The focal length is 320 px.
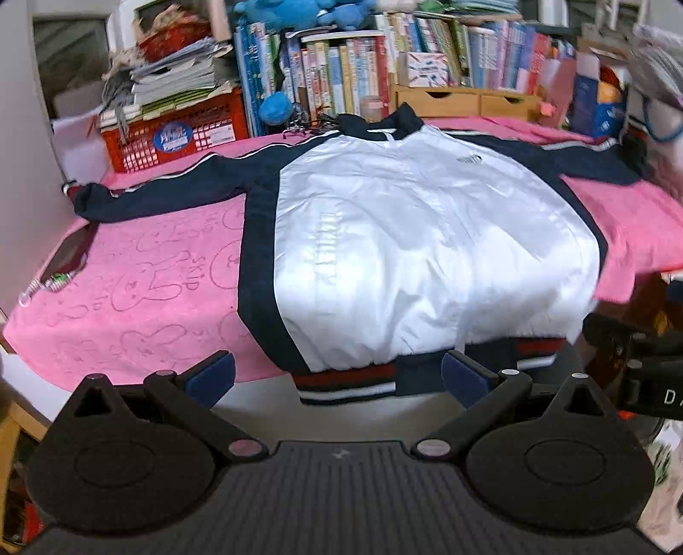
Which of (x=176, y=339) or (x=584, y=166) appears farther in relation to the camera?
(x=584, y=166)

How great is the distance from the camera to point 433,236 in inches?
11.55

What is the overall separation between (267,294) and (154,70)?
0.641 metres

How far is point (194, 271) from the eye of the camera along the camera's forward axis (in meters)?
0.308

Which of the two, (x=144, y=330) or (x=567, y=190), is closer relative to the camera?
(x=144, y=330)

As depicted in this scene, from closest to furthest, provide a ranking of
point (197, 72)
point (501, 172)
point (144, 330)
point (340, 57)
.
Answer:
point (144, 330) → point (501, 172) → point (197, 72) → point (340, 57)

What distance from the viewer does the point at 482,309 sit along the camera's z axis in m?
0.287

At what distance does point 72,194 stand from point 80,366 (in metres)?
0.388

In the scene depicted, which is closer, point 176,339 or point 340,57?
point 176,339

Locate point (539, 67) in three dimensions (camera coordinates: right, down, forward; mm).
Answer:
(590, -622, 661)

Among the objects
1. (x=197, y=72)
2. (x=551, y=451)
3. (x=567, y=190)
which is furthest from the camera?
(x=197, y=72)

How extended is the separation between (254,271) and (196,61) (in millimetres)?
558

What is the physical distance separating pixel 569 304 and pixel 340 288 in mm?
261

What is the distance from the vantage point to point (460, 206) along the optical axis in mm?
337

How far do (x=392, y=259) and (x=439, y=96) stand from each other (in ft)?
2.112

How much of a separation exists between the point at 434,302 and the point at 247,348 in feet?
0.578

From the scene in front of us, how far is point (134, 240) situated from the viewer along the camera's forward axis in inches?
14.81

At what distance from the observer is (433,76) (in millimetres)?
670

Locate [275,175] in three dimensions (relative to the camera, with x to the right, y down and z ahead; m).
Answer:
(-0.099, -0.152, 0.454)

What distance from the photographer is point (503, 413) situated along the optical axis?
0.071 m

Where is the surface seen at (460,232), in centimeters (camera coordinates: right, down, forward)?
(11.8, -4.5, 30.0)

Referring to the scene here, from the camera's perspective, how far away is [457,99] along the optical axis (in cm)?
70.2

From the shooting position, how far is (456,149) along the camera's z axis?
0.502 metres
